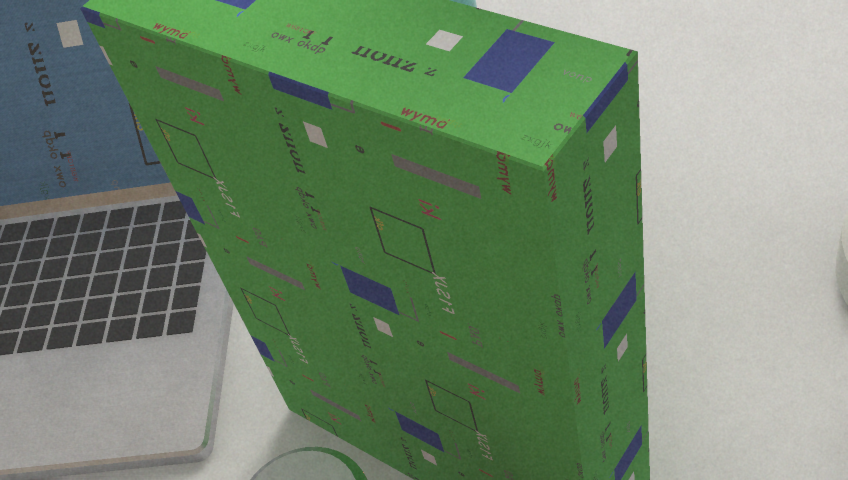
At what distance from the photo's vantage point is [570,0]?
77.0 cm

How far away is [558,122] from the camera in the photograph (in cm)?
28.5

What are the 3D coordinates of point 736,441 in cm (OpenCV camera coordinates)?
(15.6, 10.1, 51.3)

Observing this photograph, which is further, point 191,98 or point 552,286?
point 191,98

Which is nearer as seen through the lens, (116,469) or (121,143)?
(116,469)

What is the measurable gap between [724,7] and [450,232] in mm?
484

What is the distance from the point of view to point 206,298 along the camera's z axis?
62.3 centimetres

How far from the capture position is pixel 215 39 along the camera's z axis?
0.341 meters

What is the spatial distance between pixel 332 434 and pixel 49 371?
7.13 inches

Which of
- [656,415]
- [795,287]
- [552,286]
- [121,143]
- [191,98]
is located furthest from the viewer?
[121,143]

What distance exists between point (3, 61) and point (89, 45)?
59 millimetres

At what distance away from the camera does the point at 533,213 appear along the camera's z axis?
29.2cm

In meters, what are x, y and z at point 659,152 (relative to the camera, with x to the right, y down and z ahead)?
(0.150, -0.056, 0.651)

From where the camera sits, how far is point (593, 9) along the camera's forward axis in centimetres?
75.8

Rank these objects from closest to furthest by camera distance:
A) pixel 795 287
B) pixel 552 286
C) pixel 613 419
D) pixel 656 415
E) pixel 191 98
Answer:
pixel 552 286 < pixel 191 98 < pixel 613 419 < pixel 656 415 < pixel 795 287

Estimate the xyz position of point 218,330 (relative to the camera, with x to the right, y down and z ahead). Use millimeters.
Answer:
(-121, 53, 604)

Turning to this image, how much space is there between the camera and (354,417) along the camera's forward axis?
515 millimetres

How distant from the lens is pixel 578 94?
29.1 centimetres

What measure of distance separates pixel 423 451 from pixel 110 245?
286 mm

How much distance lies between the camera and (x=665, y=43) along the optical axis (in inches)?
28.30

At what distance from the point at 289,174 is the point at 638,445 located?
0.204 meters

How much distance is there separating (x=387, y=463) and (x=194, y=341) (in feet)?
0.475
